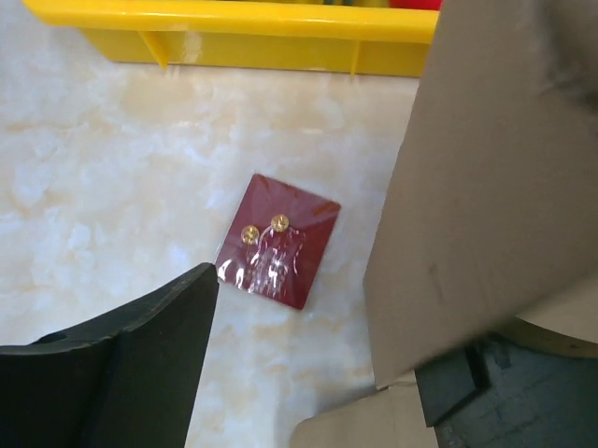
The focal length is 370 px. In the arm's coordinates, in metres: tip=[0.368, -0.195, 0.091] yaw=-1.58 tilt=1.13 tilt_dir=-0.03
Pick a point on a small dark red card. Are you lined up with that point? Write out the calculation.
Small dark red card: at (275, 243)
Where the gripper would land if it went straight down: (304, 287)
Gap right in the picture ~ -0.017 m
Gap up in the picture ~ 0.026 m
Picture right, in the arm's axes = (cos(yaw), sin(yaw)) = (cos(-1.58), sin(-1.58)) = (-0.009, -1.000)
Picture up, in the arm's axes = (-sin(yaw), cos(yaw)) = (1.000, -0.009)
Move = gap right * picture right + gap up * picture up = -0.017 * (-0.009, -1.000) + 0.026 * (1.000, -0.009) = (0.026, 0.017) m
New position = tip + move = (0.368, -0.195) + (0.026, 0.017) = (0.394, -0.178) m
Distance to move = sqrt(0.026**2 + 0.017**2) = 0.031 m
Lined up (within 0.02 m)? 0.031 >= 0.02, so no
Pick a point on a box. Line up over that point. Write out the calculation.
Box: at (511, 145)
Where the gripper would land if it went straight down: (304, 287)
Gap right in the picture ~ 0.033 m
Gap up in the picture ~ 0.008 m
Picture right, in the arm's axes = (cos(yaw), sin(yaw)) = (cos(-1.58), sin(-1.58)) = (-0.009, -1.000)
Picture up, in the arm's axes = (-sin(yaw), cos(yaw)) = (1.000, -0.009)
Move = gap right * picture right + gap up * picture up = 0.033 * (-0.009, -1.000) + 0.008 * (1.000, -0.009) = (0.008, -0.033) m
New position = tip + move = (0.368, -0.195) + (0.008, -0.033) = (0.376, -0.228) m
Distance to move = sqrt(0.008**2 + (-0.033)**2) = 0.034 m
Lined up before moving (within 0.02 m)? 0.034 >= 0.02, so no
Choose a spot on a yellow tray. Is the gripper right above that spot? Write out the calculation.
Yellow tray: at (362, 37)
Where the gripper would land if it went straight down: (304, 287)
Gap right in the picture ~ 0.031 m
Gap up in the picture ~ 0.125 m
Picture right, in the arm's axes = (cos(yaw), sin(yaw)) = (cos(-1.58), sin(-1.58)) = (-0.009, -1.000)
Picture up, in the arm's axes = (-sin(yaw), cos(yaw)) = (1.000, -0.009)
Move = gap right * picture right + gap up * picture up = 0.031 * (-0.009, -1.000) + 0.125 * (1.000, -0.009) = (0.125, -0.032) m
New position = tip + move = (0.368, -0.195) + (0.125, -0.032) = (0.493, -0.227) m
Distance to move = sqrt(0.125**2 + (-0.032)**2) = 0.129 m
Lined up (within 0.02 m)? 0.129 >= 0.02, so no
